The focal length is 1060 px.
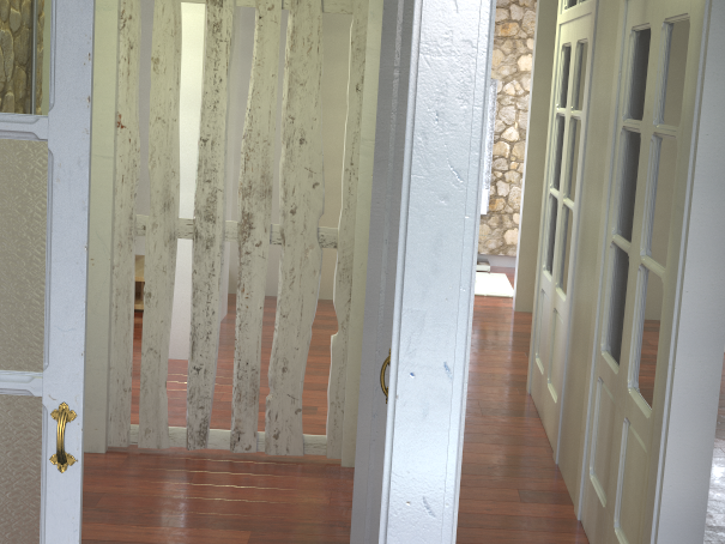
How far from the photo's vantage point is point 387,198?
9.64ft

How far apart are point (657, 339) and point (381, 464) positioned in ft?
16.2

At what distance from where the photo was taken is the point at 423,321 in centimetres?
177

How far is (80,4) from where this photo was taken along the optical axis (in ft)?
5.62

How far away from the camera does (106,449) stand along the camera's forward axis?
483 centimetres

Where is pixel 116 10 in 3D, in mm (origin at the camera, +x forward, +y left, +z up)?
(4475, 1023, 1095)

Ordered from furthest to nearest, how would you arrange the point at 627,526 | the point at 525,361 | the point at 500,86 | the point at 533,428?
the point at 500,86 → the point at 525,361 → the point at 533,428 → the point at 627,526

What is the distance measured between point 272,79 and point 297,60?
14cm

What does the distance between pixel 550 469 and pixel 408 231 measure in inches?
133

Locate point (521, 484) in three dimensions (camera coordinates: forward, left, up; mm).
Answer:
(4668, -702, -934)

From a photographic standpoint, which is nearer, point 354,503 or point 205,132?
point 354,503

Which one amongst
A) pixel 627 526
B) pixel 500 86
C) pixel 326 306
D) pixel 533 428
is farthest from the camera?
pixel 500 86

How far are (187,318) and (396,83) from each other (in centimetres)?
373

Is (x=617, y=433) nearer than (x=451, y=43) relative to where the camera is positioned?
No

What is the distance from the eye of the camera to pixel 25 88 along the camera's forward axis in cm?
176

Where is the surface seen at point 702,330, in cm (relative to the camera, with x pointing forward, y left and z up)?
(297, -97, -17)

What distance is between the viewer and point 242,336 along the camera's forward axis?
4.75m

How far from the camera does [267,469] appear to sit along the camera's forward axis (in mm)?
4717

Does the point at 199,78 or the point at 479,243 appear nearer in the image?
the point at 199,78

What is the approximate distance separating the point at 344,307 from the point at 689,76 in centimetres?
214

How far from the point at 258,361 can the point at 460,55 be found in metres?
3.23

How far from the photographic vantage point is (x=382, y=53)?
2870mm

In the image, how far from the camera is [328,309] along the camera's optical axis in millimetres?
7956
